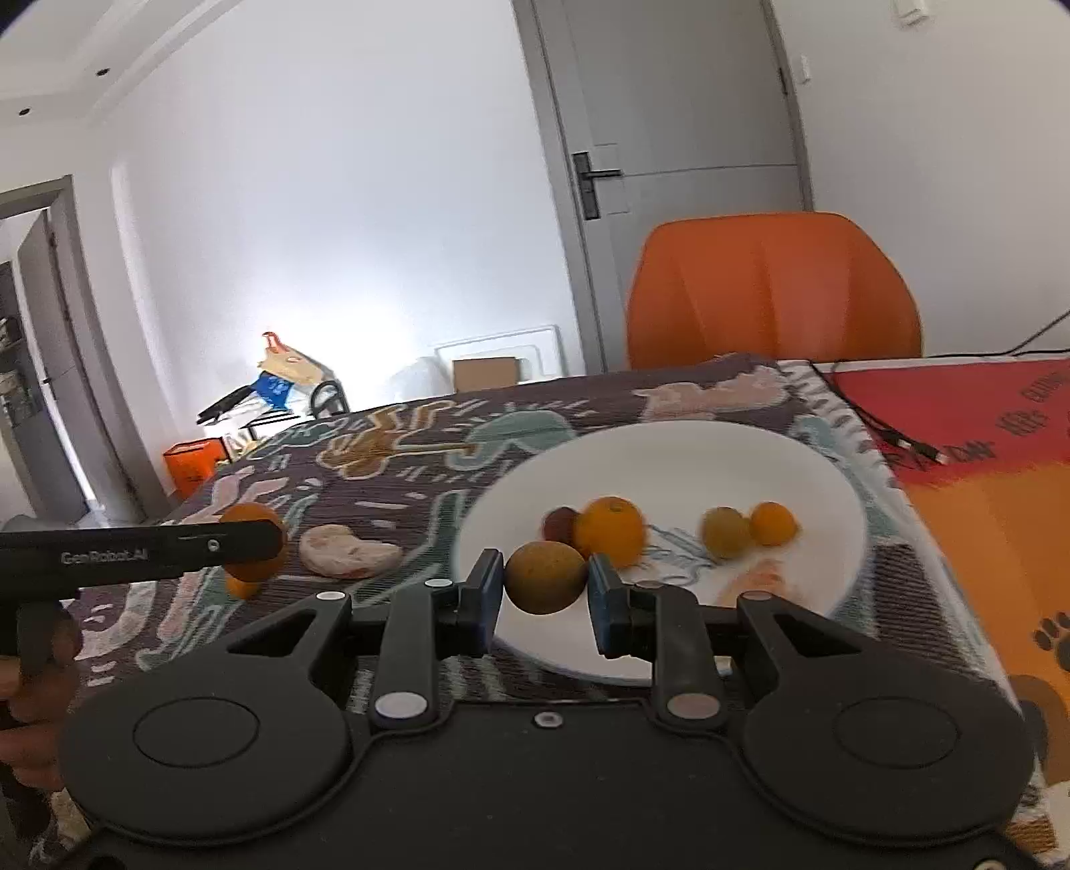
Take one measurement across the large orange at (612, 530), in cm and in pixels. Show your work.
Real size ≈ 3.7 cm
Edges: (576, 518), (645, 542)
Size in pixels = √((645 − 576)² + (542 − 518)²) = 73 px
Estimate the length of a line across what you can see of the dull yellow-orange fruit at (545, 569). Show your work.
Real size ≈ 1.9 cm
Edges: (545, 541), (545, 614)
Size in pixels = 614 − 541 = 73 px
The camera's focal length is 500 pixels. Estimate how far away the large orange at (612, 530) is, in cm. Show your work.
Distance from the camera = focal length × real size ÷ size in pixels = 500 × 3.7 ÷ 73 = 25.3 cm
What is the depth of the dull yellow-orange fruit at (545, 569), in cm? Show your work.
Distance from the camera = focal length × real size ÷ size in pixels = 500 × 1.9 ÷ 73 = 13.0 cm
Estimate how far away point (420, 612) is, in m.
0.085
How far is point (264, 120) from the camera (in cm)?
148.8
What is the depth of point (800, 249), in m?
0.683
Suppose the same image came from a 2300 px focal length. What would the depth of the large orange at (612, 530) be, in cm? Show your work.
Distance from the camera = focal length × real size ÷ size in pixels = 2300 × 3.7 ÷ 73 = 116.6 cm
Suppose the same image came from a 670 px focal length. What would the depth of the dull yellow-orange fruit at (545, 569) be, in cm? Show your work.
Distance from the camera = focal length × real size ÷ size in pixels = 670 × 1.9 ÷ 73 = 17.4 cm
